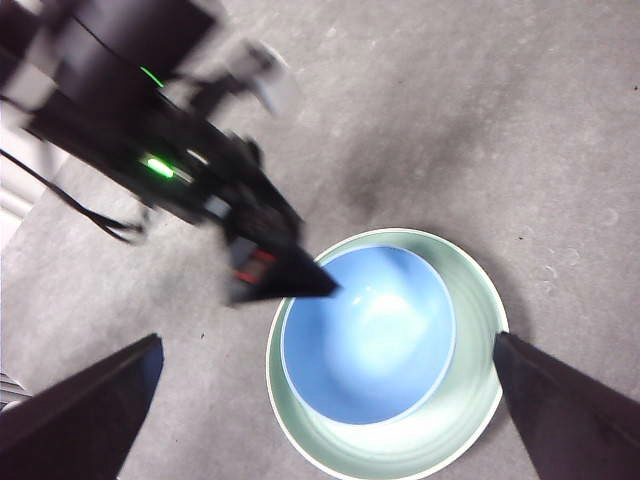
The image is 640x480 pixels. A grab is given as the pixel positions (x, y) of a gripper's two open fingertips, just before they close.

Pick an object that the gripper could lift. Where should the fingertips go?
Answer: [[105, 239], [116, 216]]

